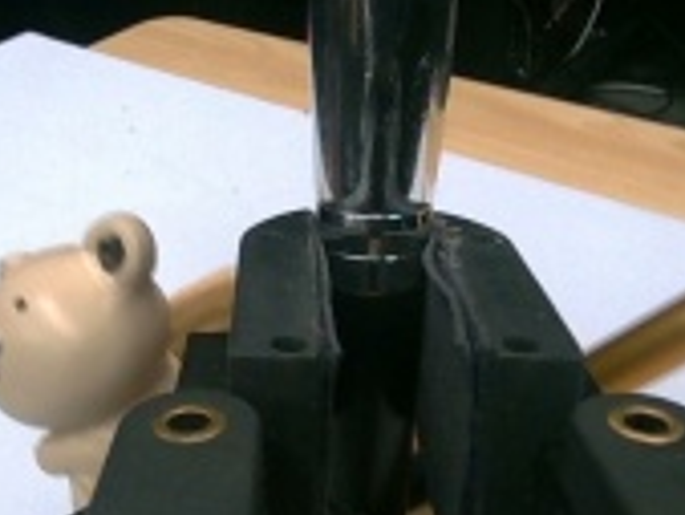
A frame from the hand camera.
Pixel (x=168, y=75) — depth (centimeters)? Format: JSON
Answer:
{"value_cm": 42.4}
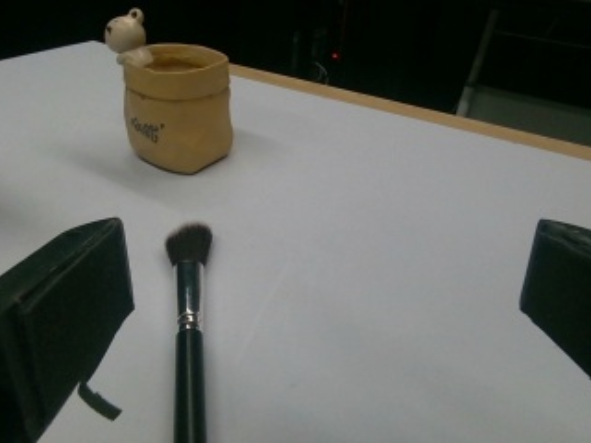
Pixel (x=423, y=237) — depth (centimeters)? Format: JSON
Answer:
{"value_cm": 25.7}
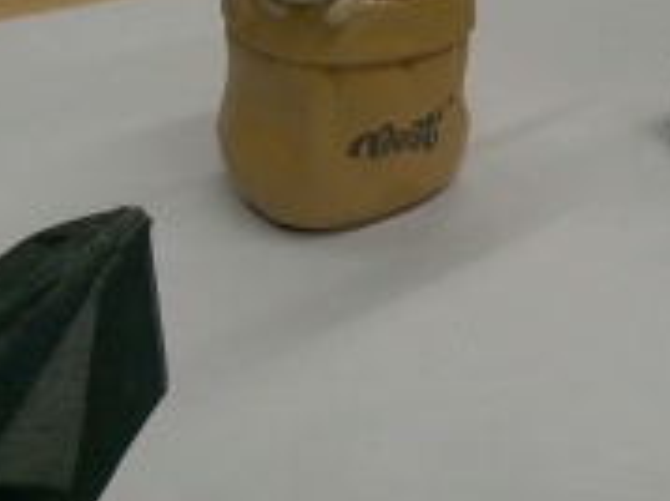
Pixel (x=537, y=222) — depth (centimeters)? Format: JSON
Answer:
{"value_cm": 27.2}
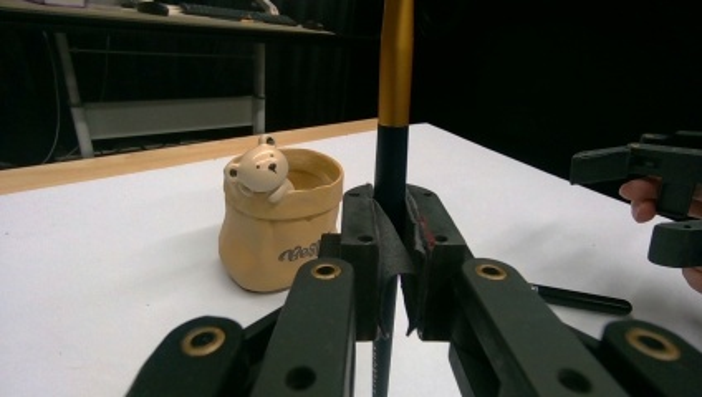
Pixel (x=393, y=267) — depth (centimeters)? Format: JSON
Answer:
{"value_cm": 8.0}
